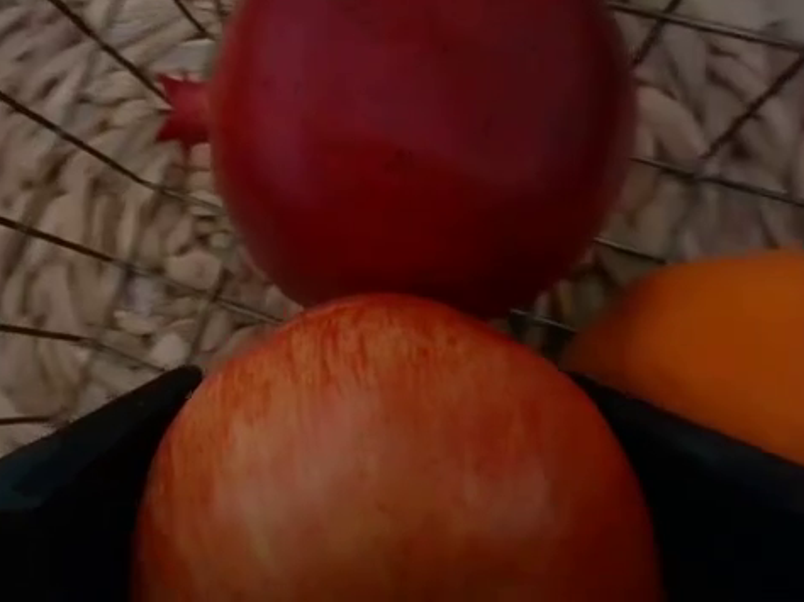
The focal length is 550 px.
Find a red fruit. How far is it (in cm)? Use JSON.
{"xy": [389, 467], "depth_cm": 6.6}
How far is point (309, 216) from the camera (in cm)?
9.3
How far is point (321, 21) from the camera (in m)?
0.083
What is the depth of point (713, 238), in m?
0.146
